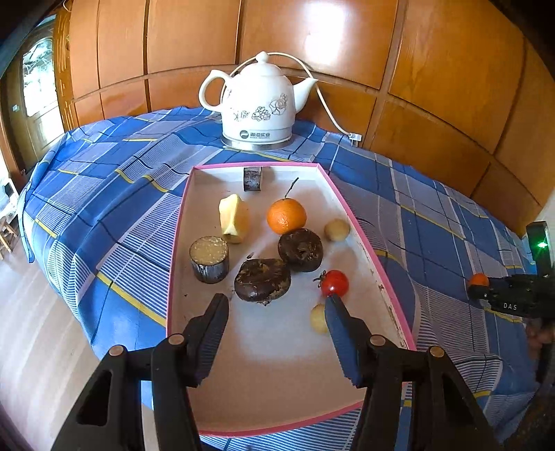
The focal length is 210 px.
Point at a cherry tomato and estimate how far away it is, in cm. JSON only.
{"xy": [334, 283], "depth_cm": 17.7}
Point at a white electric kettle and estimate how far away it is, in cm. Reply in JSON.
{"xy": [260, 104], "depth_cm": 31.4}
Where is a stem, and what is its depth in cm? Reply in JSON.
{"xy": [291, 187], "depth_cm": 29.6}
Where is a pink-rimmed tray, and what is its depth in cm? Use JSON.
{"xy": [283, 358], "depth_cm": 15.0}
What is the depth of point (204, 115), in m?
0.52
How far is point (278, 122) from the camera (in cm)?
34.8
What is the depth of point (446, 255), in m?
0.26
